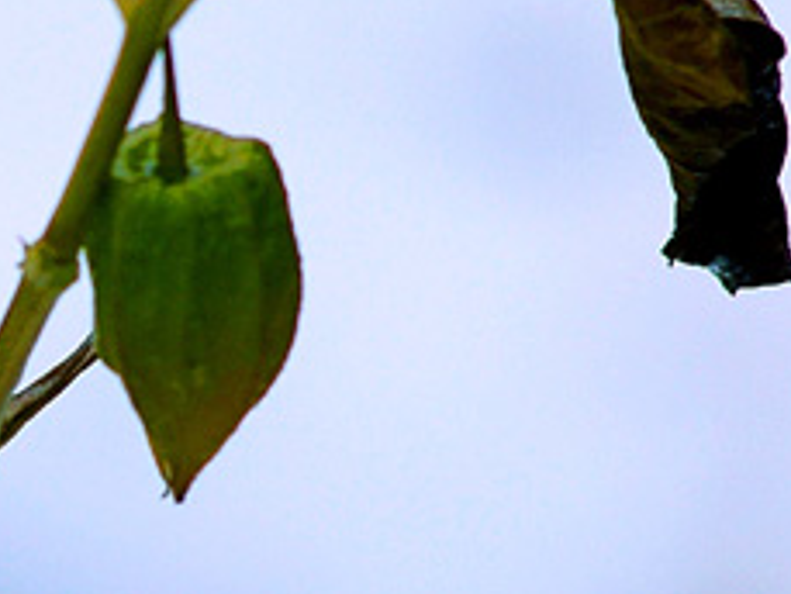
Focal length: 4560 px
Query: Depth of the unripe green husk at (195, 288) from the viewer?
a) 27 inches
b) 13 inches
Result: b
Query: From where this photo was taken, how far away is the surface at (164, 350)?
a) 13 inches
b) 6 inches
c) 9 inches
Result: a
